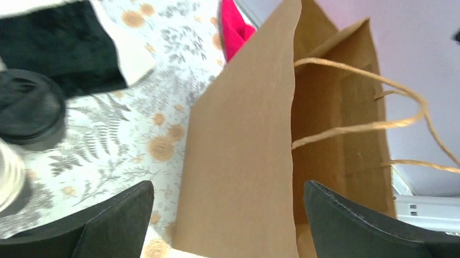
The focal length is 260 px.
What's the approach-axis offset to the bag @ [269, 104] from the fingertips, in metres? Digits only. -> 0.104
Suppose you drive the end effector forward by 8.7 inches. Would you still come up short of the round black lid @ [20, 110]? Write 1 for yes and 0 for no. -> 0
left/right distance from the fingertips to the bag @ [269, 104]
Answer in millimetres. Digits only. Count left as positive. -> -35
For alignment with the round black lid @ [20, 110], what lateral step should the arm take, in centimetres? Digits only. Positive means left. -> +23.8
